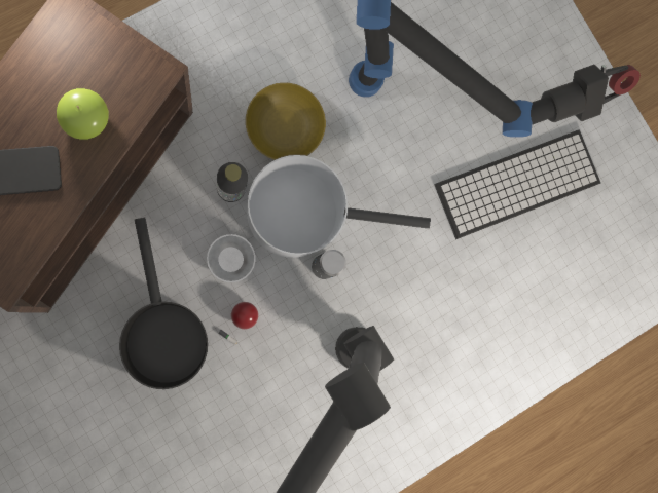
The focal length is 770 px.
The pot at (305,207) is less than 4 feet from camera, true?
Answer: No.
how far the ball at (245,315) from the bottle at (231,182)
Reply in plain English.
Answer: 0.9 feet
Is the ball at (245,315) set back farther from the camera than the point at (559,423)?
Answer: No.
Could you estimate how far the bottle at (231,182) is from the camera? Reply in plain English.
Answer: Looks like 4.8 feet.
